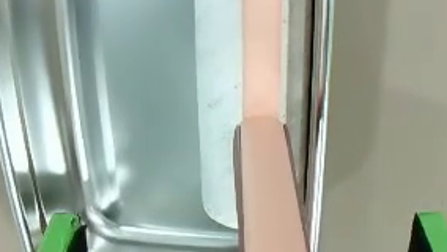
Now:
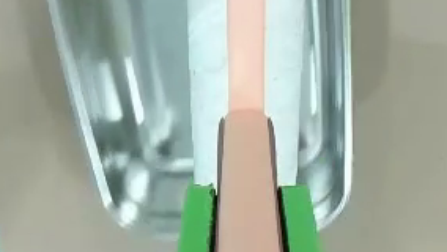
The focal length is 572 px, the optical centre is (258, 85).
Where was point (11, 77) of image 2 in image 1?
out of view
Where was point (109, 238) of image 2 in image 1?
out of view
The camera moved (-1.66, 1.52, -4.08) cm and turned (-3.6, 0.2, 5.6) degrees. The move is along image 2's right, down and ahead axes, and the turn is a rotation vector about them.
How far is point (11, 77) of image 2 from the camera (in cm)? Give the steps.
Match in image 1: out of view, so can't triangulate
Estimated depth ≈ 31.8 cm
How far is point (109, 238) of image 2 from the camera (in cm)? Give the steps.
Match in image 1: out of view, so can't triangulate
Estimated depth ≈ 36.9 cm
